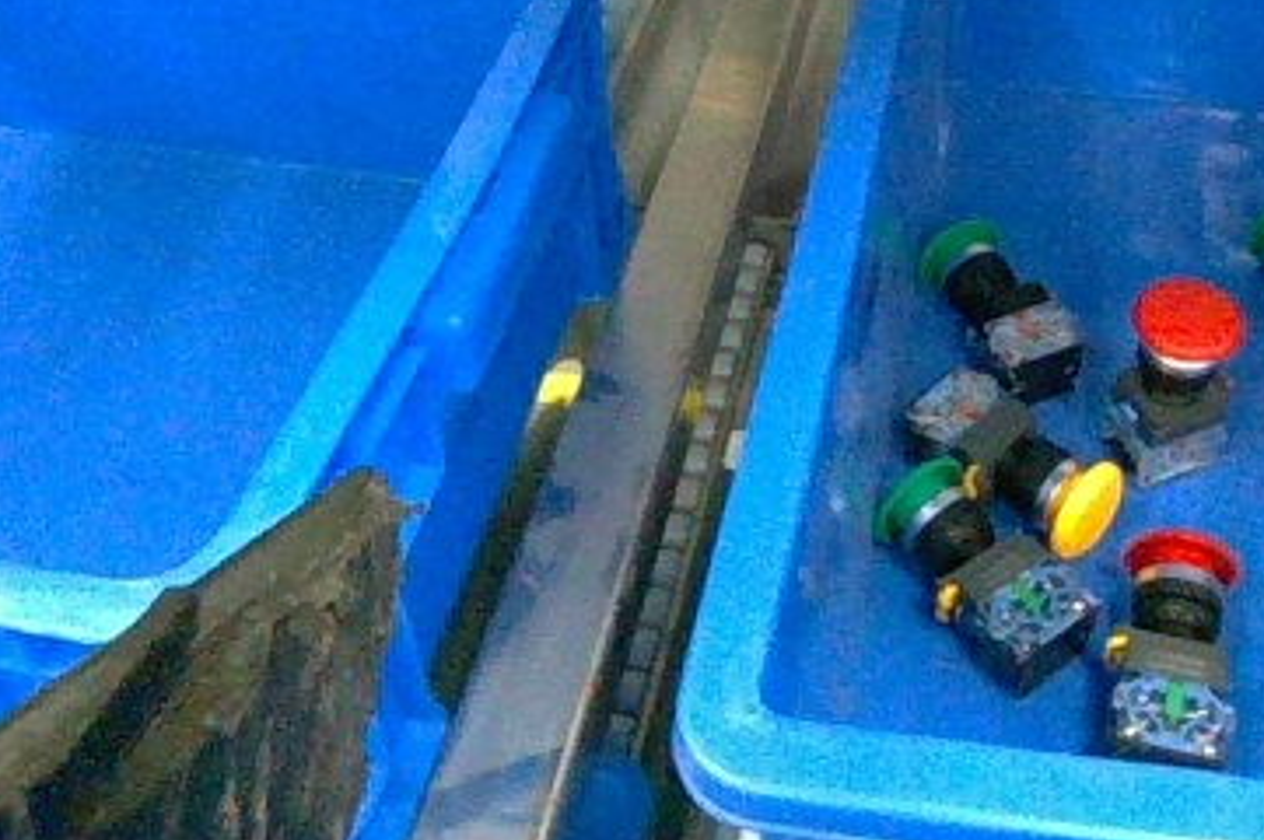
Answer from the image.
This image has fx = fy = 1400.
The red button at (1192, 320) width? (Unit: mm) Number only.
44
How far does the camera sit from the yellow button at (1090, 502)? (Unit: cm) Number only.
47.9
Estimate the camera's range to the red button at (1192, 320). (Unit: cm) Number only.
53.5
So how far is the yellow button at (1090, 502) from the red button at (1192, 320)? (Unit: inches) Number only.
3.7
